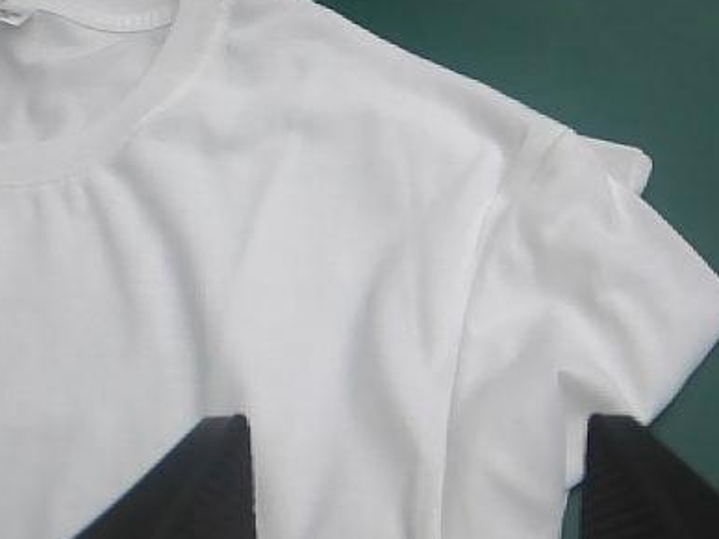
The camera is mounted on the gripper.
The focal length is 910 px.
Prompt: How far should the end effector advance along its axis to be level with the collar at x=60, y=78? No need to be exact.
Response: It's 12 inches.

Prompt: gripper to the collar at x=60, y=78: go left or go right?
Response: For the collar at x=60, y=78, it's left.

